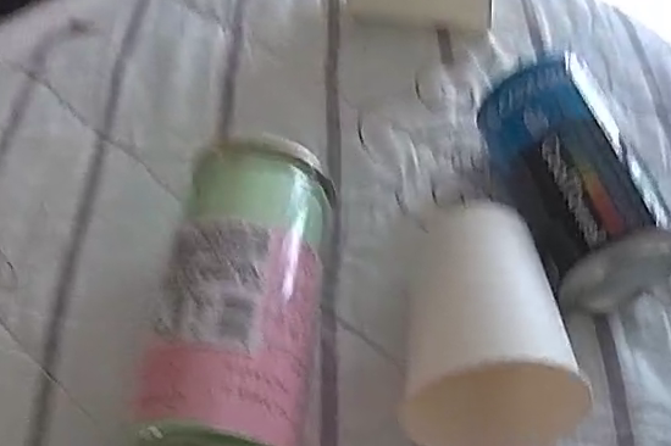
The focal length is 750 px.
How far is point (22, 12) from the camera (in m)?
1.508
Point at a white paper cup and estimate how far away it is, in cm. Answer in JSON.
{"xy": [497, 382], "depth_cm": 26.5}
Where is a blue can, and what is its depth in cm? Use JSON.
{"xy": [578, 184], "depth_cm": 31.9}
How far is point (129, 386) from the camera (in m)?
0.312
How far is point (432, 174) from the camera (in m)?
0.389
